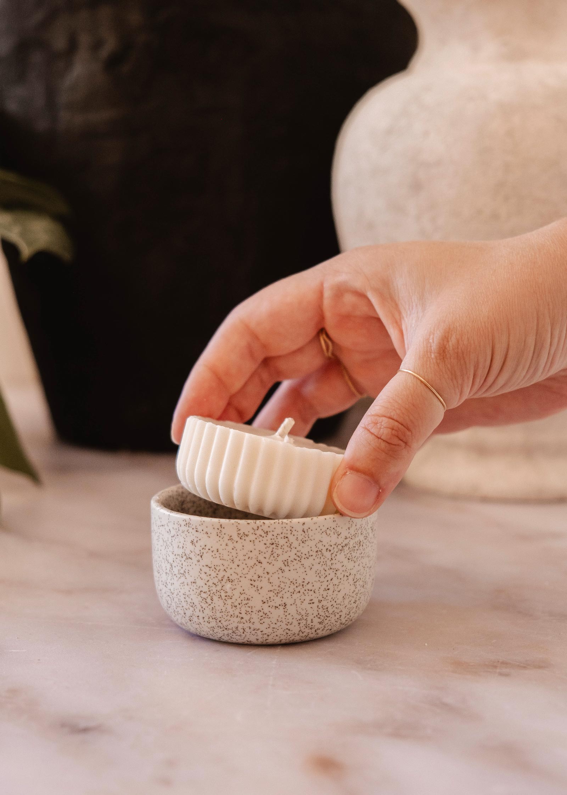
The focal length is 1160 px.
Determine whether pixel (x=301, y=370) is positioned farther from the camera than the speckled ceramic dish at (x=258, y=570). Yes
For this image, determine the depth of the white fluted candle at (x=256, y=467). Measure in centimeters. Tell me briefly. 41.1 centimeters or so.
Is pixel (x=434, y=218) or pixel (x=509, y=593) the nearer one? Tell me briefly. Pixel (x=509, y=593), it seems.
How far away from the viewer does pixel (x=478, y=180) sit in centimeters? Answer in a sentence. I'd estimate 58.0 centimeters.
